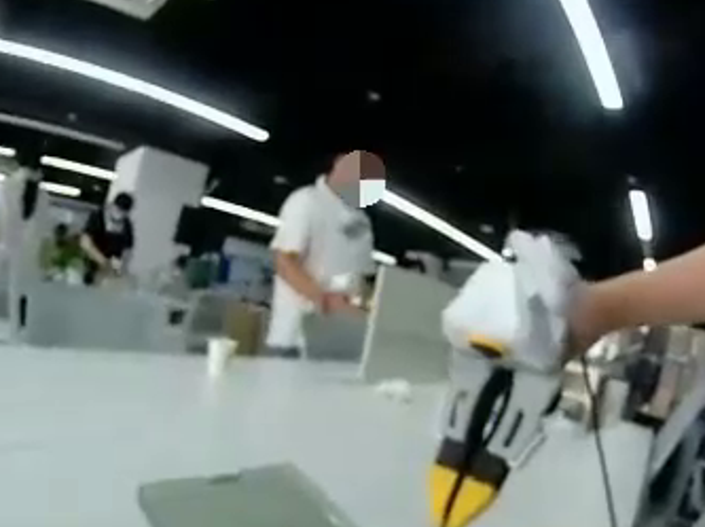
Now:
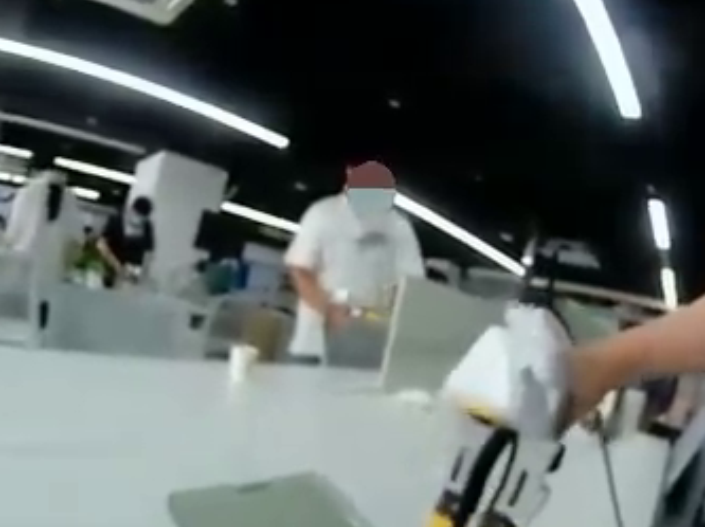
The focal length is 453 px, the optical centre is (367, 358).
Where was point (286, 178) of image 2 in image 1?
[266, 172]
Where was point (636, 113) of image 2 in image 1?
[618, 108]
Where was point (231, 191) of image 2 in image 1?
[212, 186]
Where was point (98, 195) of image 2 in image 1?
[79, 192]
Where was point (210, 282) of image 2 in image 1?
[191, 277]
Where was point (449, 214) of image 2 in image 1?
[430, 207]
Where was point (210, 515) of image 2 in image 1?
[181, 507]
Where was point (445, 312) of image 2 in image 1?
[425, 302]
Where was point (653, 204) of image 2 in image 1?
[634, 195]
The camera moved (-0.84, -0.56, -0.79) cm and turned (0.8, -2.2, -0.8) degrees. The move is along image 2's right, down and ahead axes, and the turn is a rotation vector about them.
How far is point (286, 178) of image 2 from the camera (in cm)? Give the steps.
In image 1: (266, 172)
Lens distortion: too large to triangulate
Depth by eye ~ 546.0 cm
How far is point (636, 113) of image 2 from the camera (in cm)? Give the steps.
In image 1: (618, 108)
Lens distortion: too large to triangulate
Depth by eye ~ 217.7 cm
